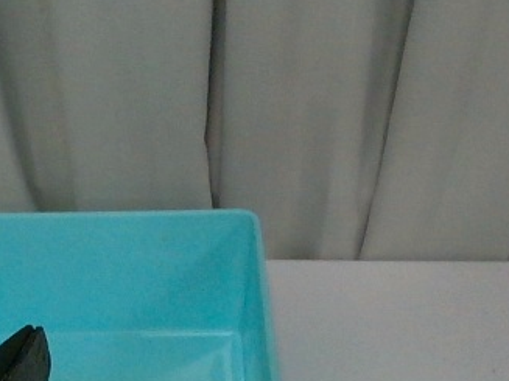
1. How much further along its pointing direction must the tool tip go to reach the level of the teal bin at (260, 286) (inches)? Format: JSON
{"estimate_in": 7.5}
